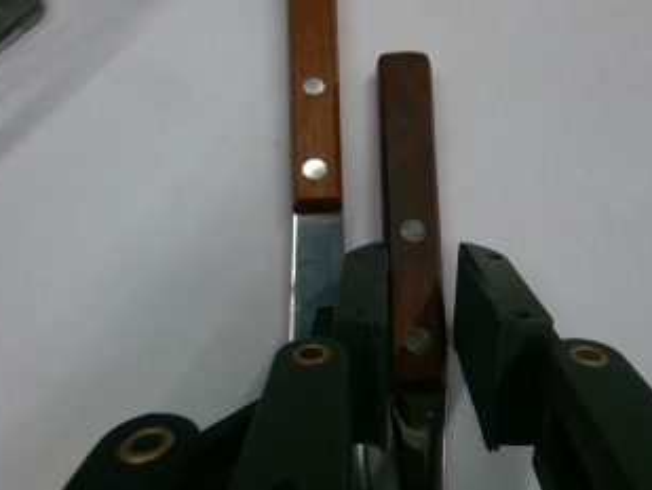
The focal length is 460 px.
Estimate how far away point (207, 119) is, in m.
0.135
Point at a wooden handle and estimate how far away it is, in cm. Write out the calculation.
Position in the image: (311, 34)
Opposite edges: (292, 106), (338, 105)
Span in pixels = sqrt((338 - 292)^2 + (106 - 105)^2) = 46 px
True span ≈ 1.3 cm
Distance from the camera = focal length * true span / span in pixels = 460 * 1.3 / 46 = 13.0 cm
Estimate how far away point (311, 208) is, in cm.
11.7
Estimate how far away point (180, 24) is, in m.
0.151
